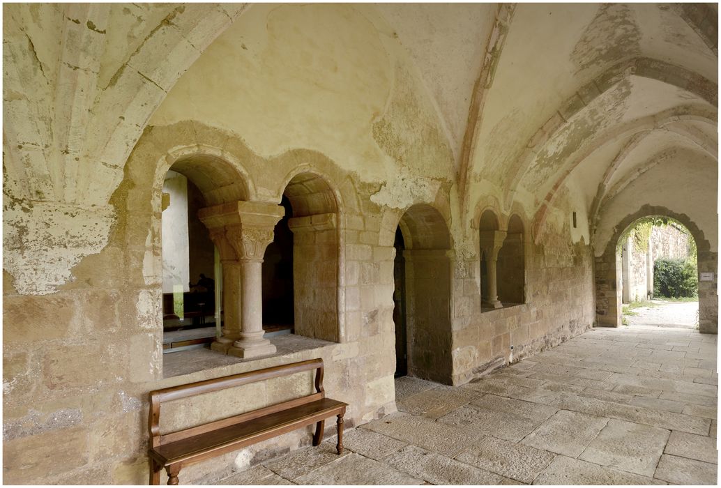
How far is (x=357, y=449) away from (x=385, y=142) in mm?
2518

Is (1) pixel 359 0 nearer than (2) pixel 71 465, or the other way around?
(2) pixel 71 465

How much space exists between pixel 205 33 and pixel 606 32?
391 centimetres

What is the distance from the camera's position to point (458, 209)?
4.86 metres

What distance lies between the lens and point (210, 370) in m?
2.60

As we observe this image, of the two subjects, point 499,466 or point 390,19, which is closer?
point 499,466

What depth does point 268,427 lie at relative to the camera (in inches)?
102

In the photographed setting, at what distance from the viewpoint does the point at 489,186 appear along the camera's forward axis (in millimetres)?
5438

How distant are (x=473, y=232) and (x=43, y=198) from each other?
4125 mm

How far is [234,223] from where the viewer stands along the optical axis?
9.70 feet

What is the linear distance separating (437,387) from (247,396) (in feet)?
7.90

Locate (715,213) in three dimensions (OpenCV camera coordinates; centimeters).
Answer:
(673, -57, 833)

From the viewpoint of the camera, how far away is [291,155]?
3.17 metres

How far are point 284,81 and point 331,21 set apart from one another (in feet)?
2.23

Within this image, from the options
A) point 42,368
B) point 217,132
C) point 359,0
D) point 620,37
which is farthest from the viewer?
point 620,37

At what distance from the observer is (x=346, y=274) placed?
11.5 feet

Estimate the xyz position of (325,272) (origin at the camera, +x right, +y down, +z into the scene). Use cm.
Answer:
(-28, 23, 357)

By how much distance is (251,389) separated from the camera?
281cm

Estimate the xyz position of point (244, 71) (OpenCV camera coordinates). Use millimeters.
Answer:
(-767, -1141, 2904)

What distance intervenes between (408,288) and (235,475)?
9.47 feet

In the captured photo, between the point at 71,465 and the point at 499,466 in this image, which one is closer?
the point at 71,465

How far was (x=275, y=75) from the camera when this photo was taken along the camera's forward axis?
3094 mm

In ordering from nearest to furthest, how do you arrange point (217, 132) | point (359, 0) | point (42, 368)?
1. point (42, 368)
2. point (217, 132)
3. point (359, 0)
